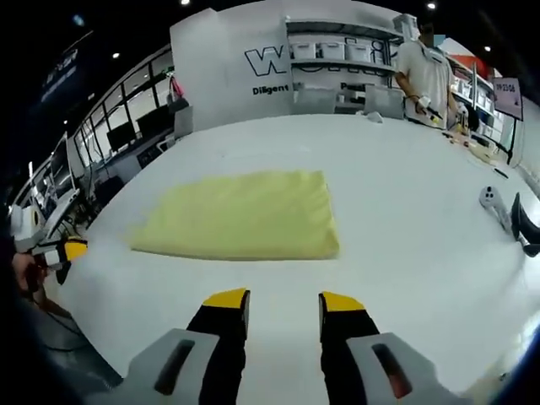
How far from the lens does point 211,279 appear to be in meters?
0.198

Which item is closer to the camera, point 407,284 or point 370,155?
point 407,284

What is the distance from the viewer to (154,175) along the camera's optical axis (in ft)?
1.714

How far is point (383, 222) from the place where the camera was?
23.6 centimetres

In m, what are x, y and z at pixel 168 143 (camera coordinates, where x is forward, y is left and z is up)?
(1.908, 1.492, 0.901)

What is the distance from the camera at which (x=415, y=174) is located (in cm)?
33.0

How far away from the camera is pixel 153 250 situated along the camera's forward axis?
24.1cm

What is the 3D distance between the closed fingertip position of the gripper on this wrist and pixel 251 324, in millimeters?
76

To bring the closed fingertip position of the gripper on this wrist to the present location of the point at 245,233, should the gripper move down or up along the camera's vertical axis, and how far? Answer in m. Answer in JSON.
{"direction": "up", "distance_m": 0.024}

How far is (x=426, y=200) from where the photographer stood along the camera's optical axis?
25.8 cm

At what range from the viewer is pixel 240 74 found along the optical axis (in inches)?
78.00

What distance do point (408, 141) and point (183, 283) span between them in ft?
2.546

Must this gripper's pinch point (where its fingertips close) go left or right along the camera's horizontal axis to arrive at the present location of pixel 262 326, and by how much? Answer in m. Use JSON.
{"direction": "left", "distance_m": 0.029}

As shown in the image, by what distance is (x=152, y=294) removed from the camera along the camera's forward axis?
178 mm

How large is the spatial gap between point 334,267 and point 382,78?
10.006 ft

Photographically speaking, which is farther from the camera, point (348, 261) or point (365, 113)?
point (365, 113)

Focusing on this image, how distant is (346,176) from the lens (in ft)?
1.123

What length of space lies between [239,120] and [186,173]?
238.1 cm

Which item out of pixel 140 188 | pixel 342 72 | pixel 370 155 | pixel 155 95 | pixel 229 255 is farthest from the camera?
pixel 155 95

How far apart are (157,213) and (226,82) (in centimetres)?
261.7

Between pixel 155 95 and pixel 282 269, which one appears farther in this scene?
pixel 155 95

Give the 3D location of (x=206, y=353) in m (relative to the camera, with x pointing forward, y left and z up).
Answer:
(0.046, 0.027, -0.053)

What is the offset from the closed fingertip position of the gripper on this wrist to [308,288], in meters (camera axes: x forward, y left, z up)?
(0.051, -0.019, -0.028)

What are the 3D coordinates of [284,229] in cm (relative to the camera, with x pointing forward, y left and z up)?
(24.4, -0.6, -2.5)

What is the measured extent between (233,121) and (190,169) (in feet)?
7.779

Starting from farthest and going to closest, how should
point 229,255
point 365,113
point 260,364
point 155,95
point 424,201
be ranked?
1. point 155,95
2. point 365,113
3. point 424,201
4. point 229,255
5. point 260,364

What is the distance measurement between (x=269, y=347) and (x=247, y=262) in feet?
0.355
